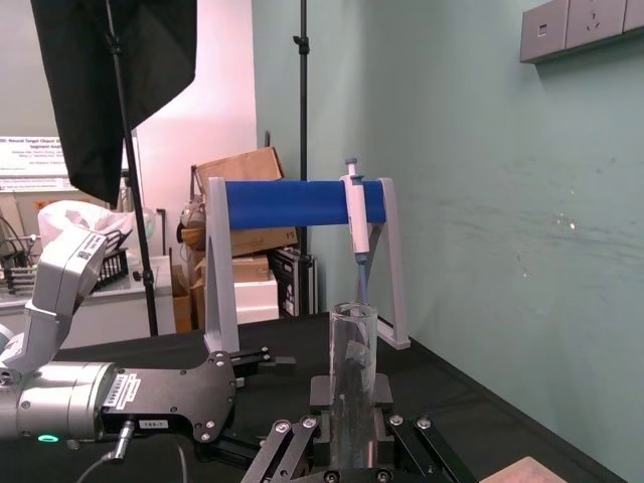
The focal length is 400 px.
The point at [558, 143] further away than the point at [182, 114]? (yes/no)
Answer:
No.
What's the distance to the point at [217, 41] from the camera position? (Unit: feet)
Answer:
7.8 feet.
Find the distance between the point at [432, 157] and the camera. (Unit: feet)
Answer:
3.3 feet.
